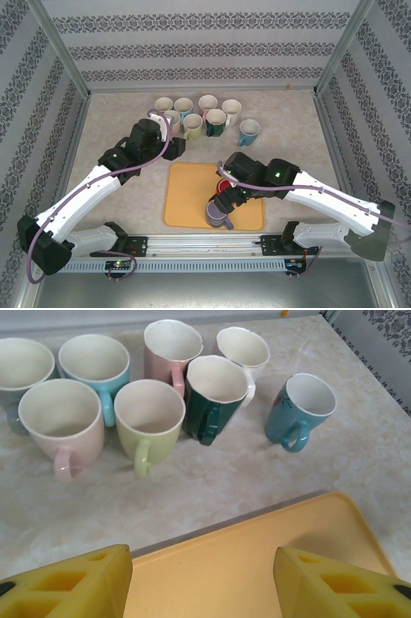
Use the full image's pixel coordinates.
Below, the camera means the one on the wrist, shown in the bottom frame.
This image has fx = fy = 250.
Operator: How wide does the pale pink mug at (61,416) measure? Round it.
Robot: 3 inches
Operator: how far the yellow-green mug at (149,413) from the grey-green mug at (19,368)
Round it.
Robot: 6 inches
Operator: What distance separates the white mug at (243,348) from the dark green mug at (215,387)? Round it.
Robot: 4 inches
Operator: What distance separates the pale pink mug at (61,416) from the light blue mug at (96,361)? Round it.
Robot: 4 inches
